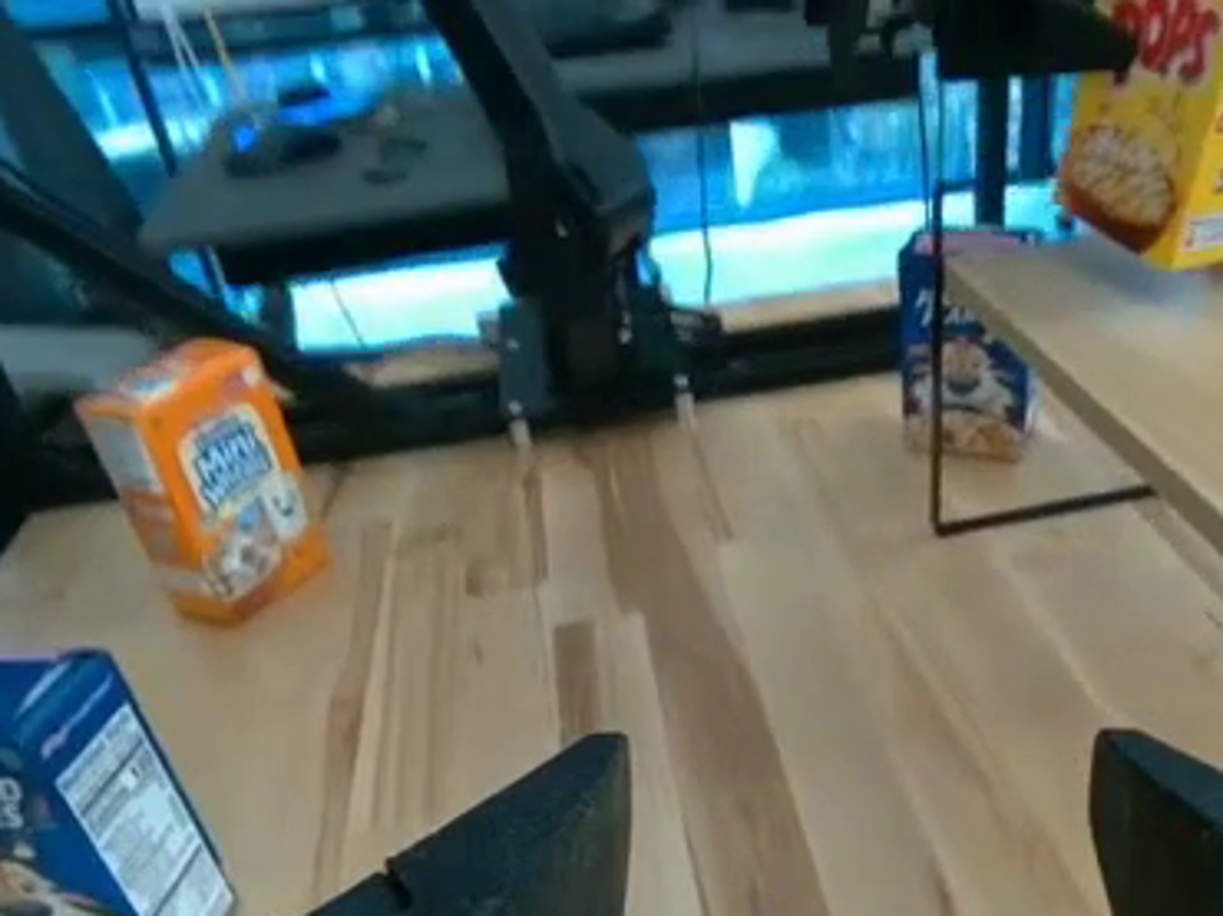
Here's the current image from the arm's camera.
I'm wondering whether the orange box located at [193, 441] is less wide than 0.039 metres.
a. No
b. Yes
a.
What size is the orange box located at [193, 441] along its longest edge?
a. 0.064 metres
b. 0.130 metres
b.
